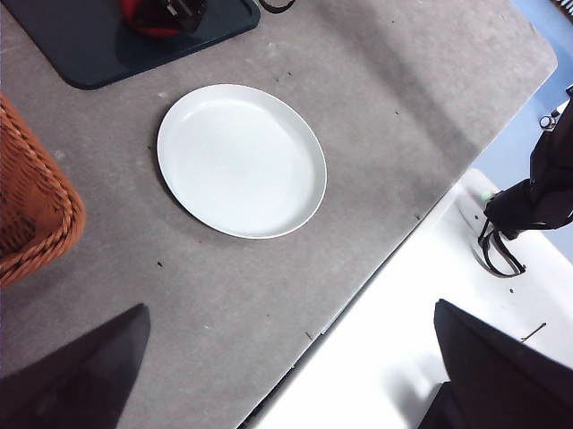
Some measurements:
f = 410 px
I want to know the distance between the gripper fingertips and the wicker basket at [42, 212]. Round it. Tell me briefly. Estimated at 28 cm.
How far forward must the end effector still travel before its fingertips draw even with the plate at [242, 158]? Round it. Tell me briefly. About 34 cm along the axis.
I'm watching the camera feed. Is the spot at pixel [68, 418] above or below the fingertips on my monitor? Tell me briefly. In the image, the spot at pixel [68, 418] is below the fingertips.
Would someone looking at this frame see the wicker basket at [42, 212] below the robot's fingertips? No.
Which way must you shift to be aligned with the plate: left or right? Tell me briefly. Left, I think.
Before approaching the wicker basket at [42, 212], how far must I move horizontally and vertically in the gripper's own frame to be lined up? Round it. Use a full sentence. It's 20 cm left and 4 cm down in the gripper's frame.
